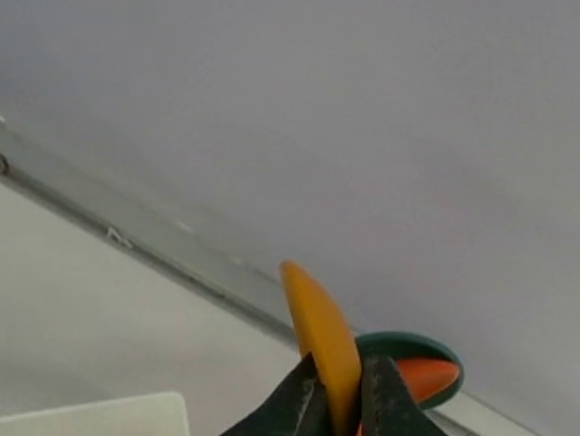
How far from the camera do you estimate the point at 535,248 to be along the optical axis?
0.289 meters

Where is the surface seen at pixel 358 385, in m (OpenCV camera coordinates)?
(0.014, 0.033, 0.134)

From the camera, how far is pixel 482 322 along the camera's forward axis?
0.348 meters

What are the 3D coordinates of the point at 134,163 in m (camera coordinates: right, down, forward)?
(-0.083, -0.029, 0.392)

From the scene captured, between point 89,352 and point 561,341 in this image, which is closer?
point 561,341

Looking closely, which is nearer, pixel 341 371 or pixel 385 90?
pixel 341 371

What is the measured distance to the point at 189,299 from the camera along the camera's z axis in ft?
1.283

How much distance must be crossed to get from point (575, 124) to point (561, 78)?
2.0 centimetres

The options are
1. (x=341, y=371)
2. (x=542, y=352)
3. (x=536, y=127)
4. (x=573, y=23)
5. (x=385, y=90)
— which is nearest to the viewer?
(x=341, y=371)

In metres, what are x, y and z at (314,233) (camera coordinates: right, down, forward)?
(0.014, 0.009, 0.362)

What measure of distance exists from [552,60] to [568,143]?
3.5 cm

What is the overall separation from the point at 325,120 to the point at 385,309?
132mm

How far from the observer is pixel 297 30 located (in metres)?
0.267

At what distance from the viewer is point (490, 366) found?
0.376 m

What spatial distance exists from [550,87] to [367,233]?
0.132 meters

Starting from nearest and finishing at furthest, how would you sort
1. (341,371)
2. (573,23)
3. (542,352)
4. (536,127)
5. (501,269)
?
(341,371) < (573,23) < (536,127) < (501,269) < (542,352)

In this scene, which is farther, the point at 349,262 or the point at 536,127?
the point at 349,262

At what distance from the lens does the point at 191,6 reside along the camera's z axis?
284 mm

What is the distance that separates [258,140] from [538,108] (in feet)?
0.439

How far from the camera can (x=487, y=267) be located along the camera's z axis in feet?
1.033

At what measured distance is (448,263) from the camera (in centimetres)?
32.6

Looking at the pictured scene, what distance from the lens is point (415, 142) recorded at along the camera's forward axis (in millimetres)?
279

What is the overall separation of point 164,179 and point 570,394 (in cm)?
25.3
